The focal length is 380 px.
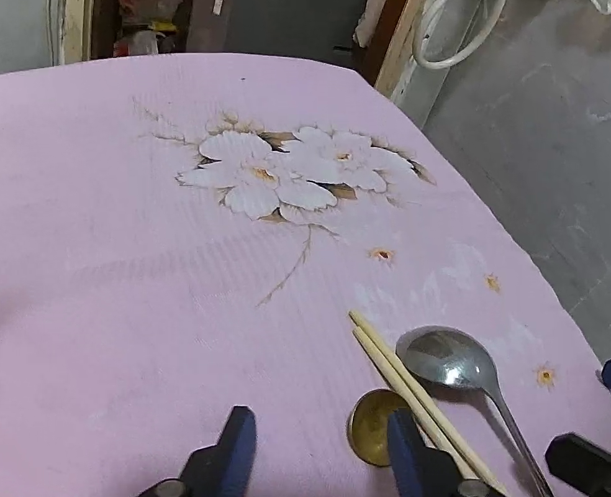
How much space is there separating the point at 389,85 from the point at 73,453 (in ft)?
3.153

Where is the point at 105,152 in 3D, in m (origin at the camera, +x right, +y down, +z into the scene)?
(-0.130, -0.068, 0.223)

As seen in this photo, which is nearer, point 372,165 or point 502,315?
point 502,315

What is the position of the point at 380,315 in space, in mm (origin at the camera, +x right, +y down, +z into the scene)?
(34, 30, 168)

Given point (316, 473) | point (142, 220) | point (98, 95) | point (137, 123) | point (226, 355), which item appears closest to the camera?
point (316, 473)

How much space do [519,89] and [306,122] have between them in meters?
0.612

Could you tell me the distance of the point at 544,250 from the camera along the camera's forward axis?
0.652 meters

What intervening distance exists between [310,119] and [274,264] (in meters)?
0.183

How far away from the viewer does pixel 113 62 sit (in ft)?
1.068

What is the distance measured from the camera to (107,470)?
0.095m

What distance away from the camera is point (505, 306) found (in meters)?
0.195

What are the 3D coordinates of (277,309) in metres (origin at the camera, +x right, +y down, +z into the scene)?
(-0.012, 0.025, 0.158)

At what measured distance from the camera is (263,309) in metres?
0.157

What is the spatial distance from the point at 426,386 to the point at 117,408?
12.1cm

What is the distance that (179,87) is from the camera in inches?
12.31

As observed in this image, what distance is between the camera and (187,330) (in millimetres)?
142

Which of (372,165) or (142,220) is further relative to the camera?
(372,165)

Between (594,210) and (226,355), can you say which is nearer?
(226,355)

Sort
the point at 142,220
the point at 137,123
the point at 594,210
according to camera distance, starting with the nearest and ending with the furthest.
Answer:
the point at 142,220 < the point at 137,123 < the point at 594,210

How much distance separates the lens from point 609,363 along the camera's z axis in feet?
0.532

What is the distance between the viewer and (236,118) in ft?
0.954

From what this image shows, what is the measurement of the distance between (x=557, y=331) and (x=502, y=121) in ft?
2.219

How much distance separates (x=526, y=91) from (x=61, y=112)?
783 mm
